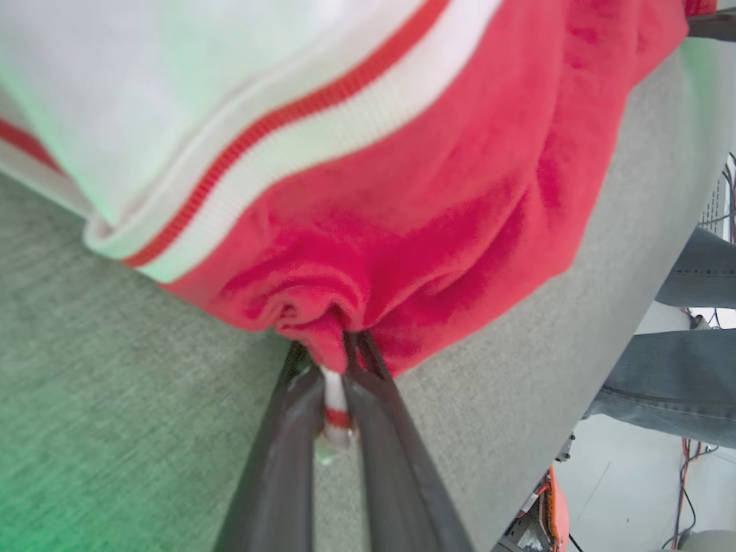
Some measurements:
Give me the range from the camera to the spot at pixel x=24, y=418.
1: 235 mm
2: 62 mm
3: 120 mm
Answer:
2: 62 mm
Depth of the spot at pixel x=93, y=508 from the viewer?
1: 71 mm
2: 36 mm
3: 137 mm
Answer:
1: 71 mm
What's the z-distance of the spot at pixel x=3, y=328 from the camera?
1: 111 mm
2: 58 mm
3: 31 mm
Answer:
2: 58 mm
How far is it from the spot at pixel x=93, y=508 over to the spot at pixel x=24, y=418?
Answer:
24 mm
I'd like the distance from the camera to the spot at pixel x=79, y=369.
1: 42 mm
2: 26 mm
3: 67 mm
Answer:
3: 67 mm
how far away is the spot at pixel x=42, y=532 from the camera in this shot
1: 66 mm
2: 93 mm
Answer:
1: 66 mm
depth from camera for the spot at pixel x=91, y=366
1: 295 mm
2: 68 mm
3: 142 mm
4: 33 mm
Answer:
2: 68 mm
